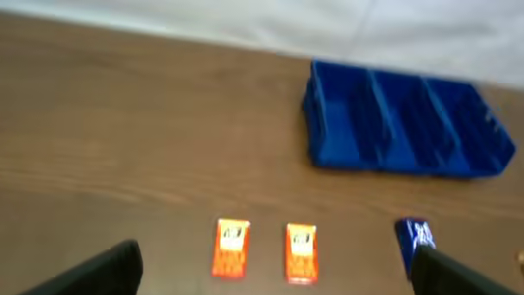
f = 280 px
How far do the fingertips need to slide left or right to match up with the blue tray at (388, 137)? I need it in centimeters. Number only. Count left as positive.
-14.3

Left or right of the gripper: the orange box at (302, 259)?
right

How far should I advance the hand so its fingertips are level with the orange box at (302, 259)? I need it in centimeters. Number only.
17.3

If the hand keeps moving straight where it points, how far until the fingertips are level with the blue tray? I need it in centimeters. Number only.
29.0

